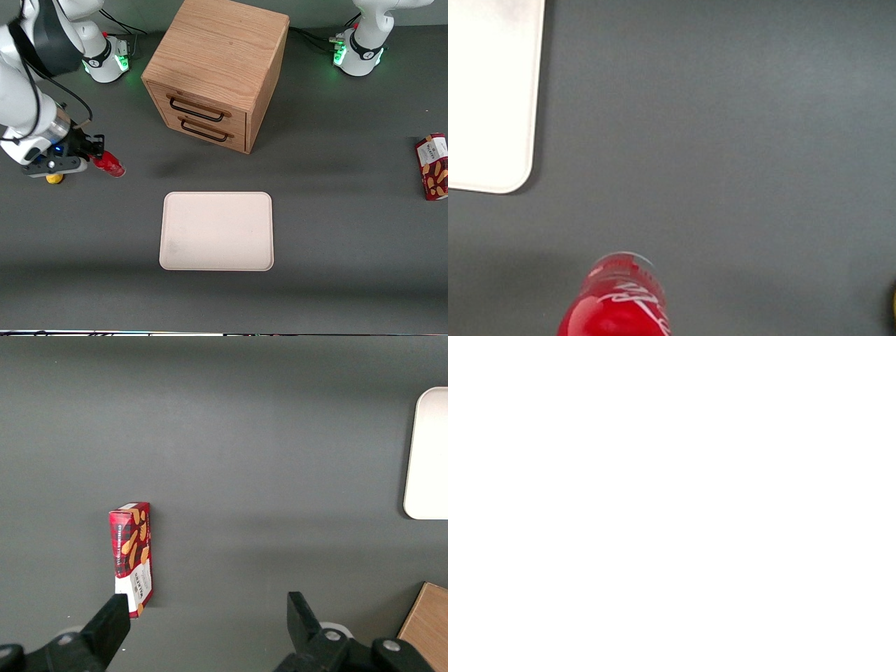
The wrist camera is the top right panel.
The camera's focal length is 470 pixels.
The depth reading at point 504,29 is 47 centimetres.
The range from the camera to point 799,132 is 50 centimetres.
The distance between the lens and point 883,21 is 50 centimetres.
